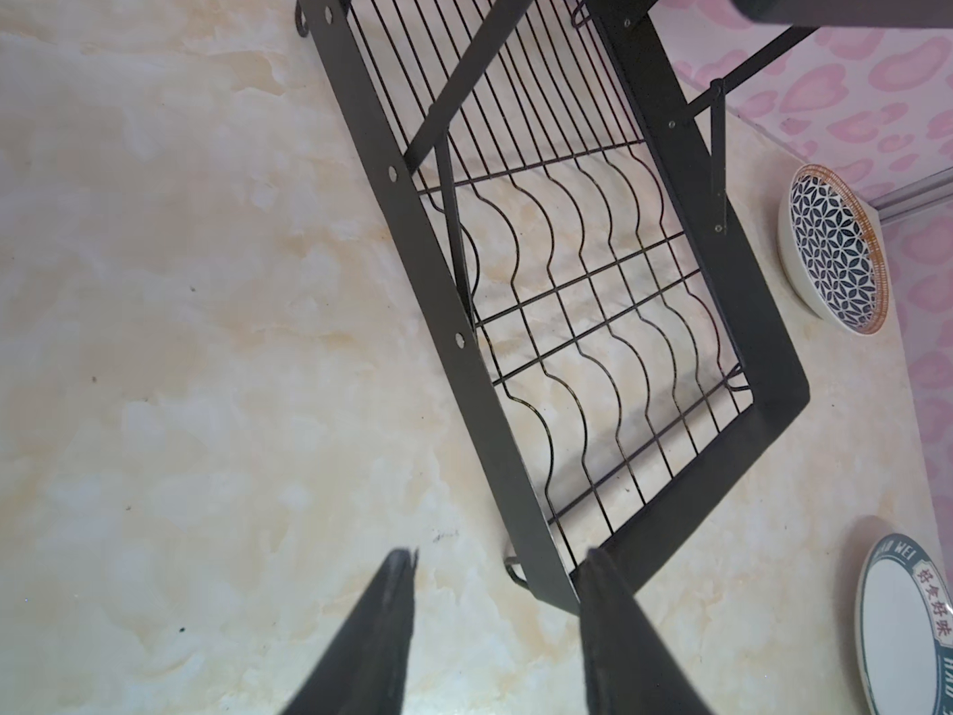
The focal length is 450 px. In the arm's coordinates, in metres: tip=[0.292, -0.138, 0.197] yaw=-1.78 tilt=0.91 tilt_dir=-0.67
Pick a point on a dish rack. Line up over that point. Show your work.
Dish rack: at (549, 179)
Spot straight below the gripper: (329, 511)
Gap right in the image ≈ 0.146 m
Gap up in the image ≈ 0.234 m
Image right, in the arm's axes = (cos(yaw), sin(yaw)) = (cos(-1.78), sin(-1.78)) = (-0.208, -0.978)
Image up, in the arm's axes = (-sin(yaw), cos(yaw)) = (0.978, -0.208)
Move = gap right × image right + gap up × image up = 0.146 × (-0.208, -0.978) + 0.234 × (0.978, -0.208) = (0.198, -0.191) m
Goal = tip + move = (0.292, -0.138) + (0.198, -0.191) = (0.490, -0.329) m
Length of the move = √(0.198² + (-0.191)²) = 0.275 m
Lined up before moving (within 0.02 m)? 0.275 ≥ 0.02, so no
